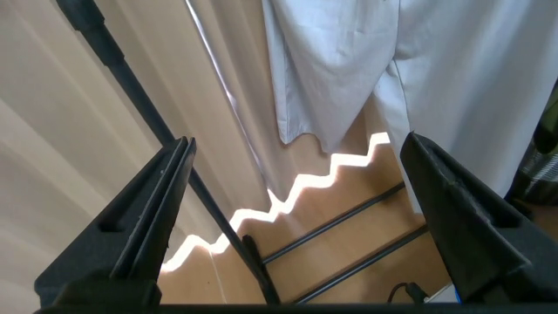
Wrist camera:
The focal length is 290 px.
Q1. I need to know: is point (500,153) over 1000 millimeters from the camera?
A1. No

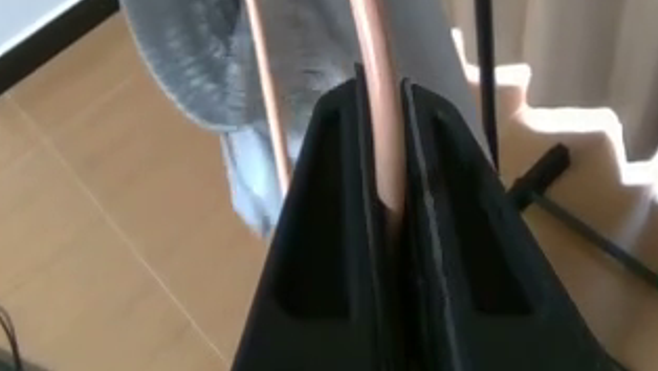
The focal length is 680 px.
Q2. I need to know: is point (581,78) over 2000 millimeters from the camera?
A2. No

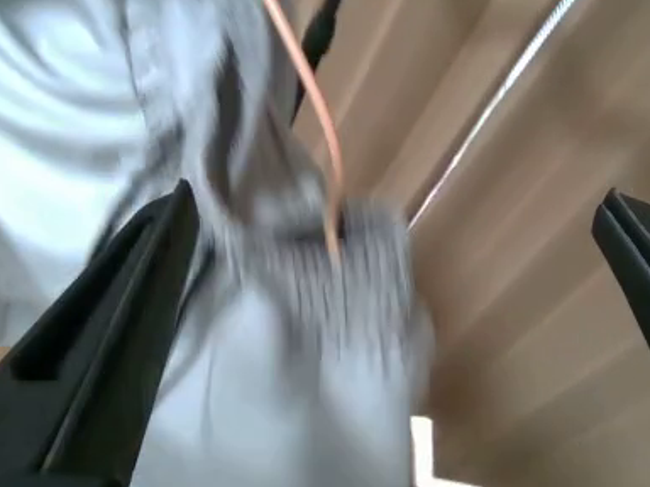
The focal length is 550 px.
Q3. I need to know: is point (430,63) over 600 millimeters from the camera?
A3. Yes

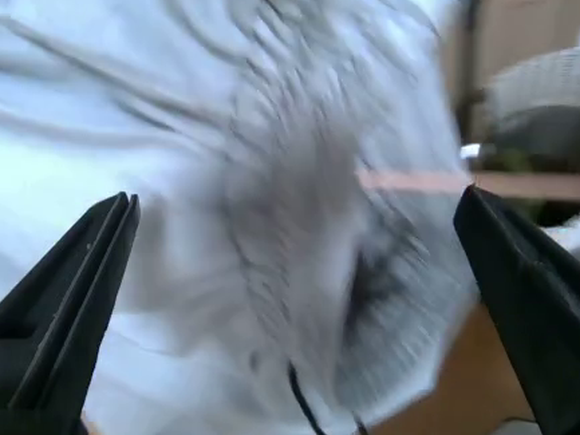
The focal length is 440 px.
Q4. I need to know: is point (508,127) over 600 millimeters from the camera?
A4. Yes

